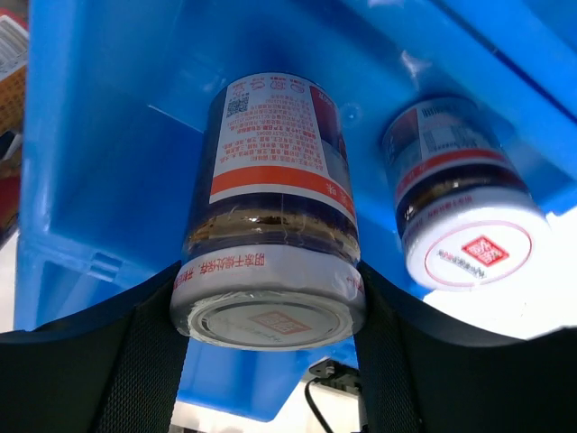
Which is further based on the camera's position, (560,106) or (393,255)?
(393,255)

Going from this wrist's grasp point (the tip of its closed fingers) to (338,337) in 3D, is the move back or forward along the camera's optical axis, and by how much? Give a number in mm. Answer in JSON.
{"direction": "back", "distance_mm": 32}

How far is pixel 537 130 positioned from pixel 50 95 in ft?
0.458

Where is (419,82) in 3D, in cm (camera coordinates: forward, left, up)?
(20.1, -7.5, 8.0)

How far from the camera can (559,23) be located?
0.173 meters

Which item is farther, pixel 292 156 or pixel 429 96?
pixel 429 96

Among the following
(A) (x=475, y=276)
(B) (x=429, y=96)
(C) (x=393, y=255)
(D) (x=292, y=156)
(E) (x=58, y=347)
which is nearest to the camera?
(E) (x=58, y=347)

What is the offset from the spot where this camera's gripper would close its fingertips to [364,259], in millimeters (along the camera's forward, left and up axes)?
(101, -60, -10)

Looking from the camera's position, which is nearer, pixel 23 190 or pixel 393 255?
pixel 23 190

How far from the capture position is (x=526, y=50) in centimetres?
8.5

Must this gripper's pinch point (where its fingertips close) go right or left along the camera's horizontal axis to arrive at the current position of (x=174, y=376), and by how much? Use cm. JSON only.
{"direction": "left", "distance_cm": 3.1}

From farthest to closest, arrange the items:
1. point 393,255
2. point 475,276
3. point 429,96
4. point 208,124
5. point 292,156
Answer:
point 393,255 → point 429,96 → point 475,276 → point 208,124 → point 292,156

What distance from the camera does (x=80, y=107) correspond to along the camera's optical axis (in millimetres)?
113

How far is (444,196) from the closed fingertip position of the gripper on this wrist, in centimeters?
7.8

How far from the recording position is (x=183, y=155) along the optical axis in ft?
0.696

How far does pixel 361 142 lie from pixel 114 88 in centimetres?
14.9

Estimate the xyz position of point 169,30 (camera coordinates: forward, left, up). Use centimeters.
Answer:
(18.3, 6.3, 10.1)

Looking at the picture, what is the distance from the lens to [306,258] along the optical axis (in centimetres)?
9.4

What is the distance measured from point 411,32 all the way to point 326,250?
2.29 inches

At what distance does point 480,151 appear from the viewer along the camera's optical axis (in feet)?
0.531

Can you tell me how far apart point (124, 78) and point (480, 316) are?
1.281 ft

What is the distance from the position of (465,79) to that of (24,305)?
8.85 inches

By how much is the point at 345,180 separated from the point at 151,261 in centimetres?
9.6

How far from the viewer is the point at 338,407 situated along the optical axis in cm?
59.0

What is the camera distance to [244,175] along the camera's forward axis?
109 millimetres

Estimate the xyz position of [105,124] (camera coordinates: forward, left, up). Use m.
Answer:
(0.153, 0.080, 0.042)

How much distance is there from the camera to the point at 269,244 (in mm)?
94
